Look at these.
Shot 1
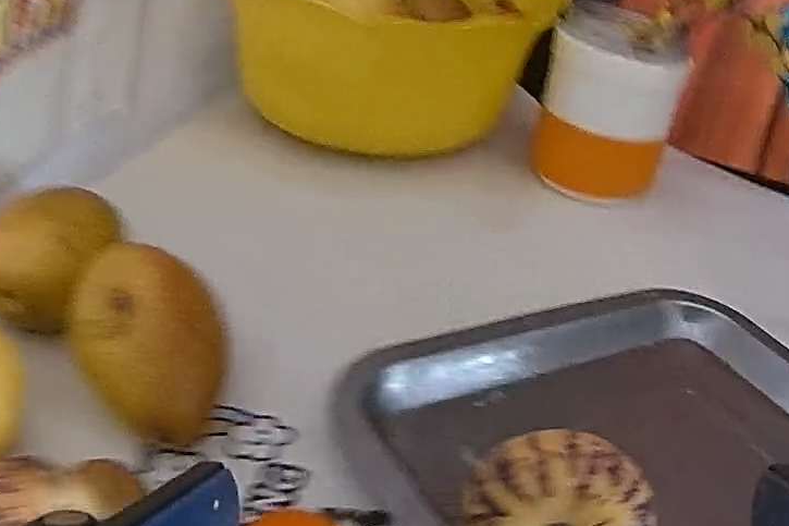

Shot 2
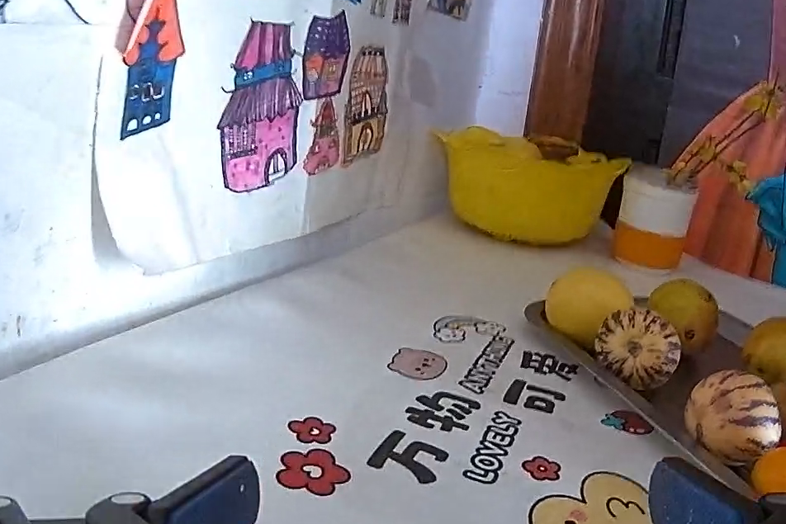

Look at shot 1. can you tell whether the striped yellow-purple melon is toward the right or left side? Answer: right
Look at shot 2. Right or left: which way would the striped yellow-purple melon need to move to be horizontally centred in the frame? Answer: left
